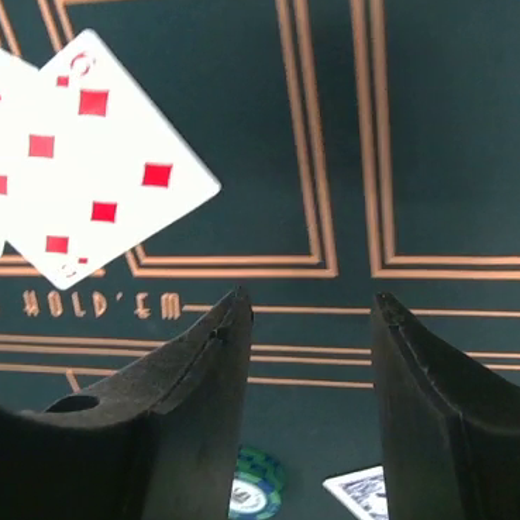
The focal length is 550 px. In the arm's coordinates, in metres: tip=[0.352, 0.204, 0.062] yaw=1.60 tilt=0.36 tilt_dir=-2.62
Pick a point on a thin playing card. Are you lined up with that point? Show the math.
Thin playing card: pixel (360, 491)
Where the gripper would land: (333, 222)
Error right in the image ≈ 0.016 m
Error up in the image ≈ -0.152 m
Image right, in the arm's axes = (cos(yaw), sin(yaw)) = (cos(1.60), sin(1.60)) = (-0.029, 1.000)
Image up, in the arm's axes = (-sin(yaw), cos(yaw)) = (-1.000, -0.029)
Move = error right × image right + error up × image up = 0.016 × (-0.029, 1.000) + (-0.152) × (-1.000, -0.029) = (0.152, 0.020) m
Target = tip + move = (0.352, 0.204) + (0.152, 0.020) = (0.504, 0.224) m
Length of the move = √(0.152² + 0.020²) = 0.153 m
Lined up (within 0.02 m)? 0.153 ≥ 0.02, so no
